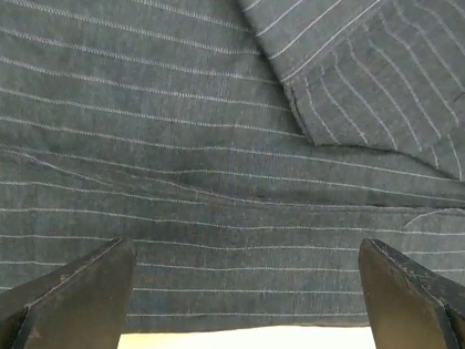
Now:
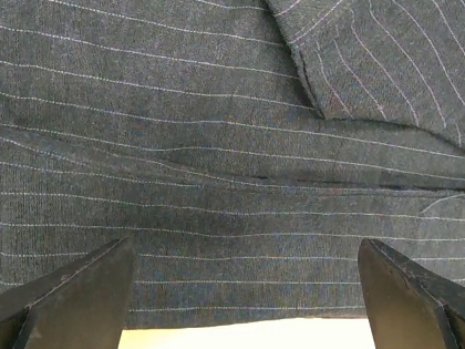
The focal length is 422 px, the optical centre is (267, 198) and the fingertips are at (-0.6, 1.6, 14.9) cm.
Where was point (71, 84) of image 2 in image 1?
[97, 117]
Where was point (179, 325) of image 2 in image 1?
[187, 329]
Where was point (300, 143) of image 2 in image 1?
[294, 166]
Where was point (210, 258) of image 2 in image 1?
[214, 268]
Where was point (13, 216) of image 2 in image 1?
[46, 229]
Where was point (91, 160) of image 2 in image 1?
[113, 180]
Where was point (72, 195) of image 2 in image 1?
[96, 211]
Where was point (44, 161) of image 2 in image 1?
[74, 181]
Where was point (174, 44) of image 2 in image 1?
[184, 83]
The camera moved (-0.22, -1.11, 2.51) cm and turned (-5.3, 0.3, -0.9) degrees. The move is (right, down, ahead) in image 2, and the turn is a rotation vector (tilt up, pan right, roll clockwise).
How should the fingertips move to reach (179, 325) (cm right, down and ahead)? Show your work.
Match in image 1: (187, 329)
Lens distortion: small
Corrected for the turn = (187, 329) rotated by (5.3, -0.3, 0.9) degrees = (185, 286)
Shift in y = 286 - 325 = -39 px
Pixels from centre = 286 - 198 = 88 px
Depth = (focal length · move down - pixels from centre · move ahead) / shift = (422 · (-1.11) - 88 · 2.51) / (-39) = (-468.42 - 220.88) / (-39) = -689.3 / (-39) = 17.7 cm
Right of the camera = (x - centre x) · depth / focal length = (179 - 267) · 17.7 / 422 = -3.7 cm
Down from the camera = (y - centre y) · depth / focal length = (325 - 198) · 17.7 / 422 = 5.3 cm
From the fingertips = (right, down, depth) - fingertips = (-3.7, 5.3, 17.7) - (-0.6, 1.6, 14.9) = (-3.1, 3.7, 2.8) cm
If I closed now, would that point be between the fingertips? no
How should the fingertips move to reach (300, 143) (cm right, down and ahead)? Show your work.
Match in image 1: (294, 166)
Lens distortion: small
Corrected for the turn = (294, 166) rotated by (5.3, -0.3, 0.9) degrees = (293, 127)
Shift in y = 127 - 143 = -16 px
Pixels from centre = 127 - 198 = -71 px
Depth = (focal length · move down - pixels from centre · move ahead) / shift = (422 · (-1.11) - (-71) · 2.51) / (-16) = (-468.42 - (-178.21)) / (-16) = -290.21 / (-16) = 18.1 cm
Right of the camera = (x - centre x) · depth / focal length = (300 - 267) · 18.1 / 422 = 1.4 cm
Down from the camera = (y - centre y) · depth / focal length = (143 - 198) · 18.1 / 422 = -2.4 cm
From the fingertips = (right, down, depth) - fingertips = (1.4, -2.4, 18.1) - (-0.6, 1.6, 14.9) = (2.0, -4.0, 3.2) cm
If I closed now, would that point be between the fingertips? no
